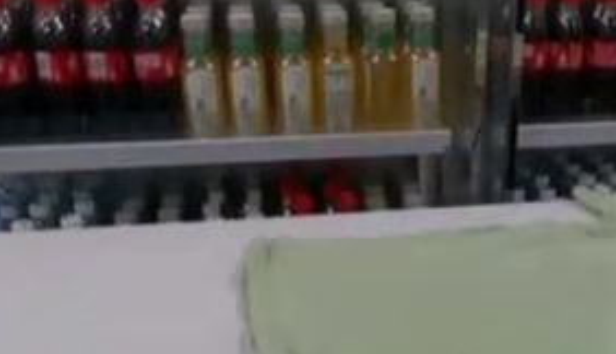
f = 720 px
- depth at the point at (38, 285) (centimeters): 58.9
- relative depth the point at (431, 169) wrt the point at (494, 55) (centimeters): 36.1
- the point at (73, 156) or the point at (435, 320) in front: point at (435, 320)
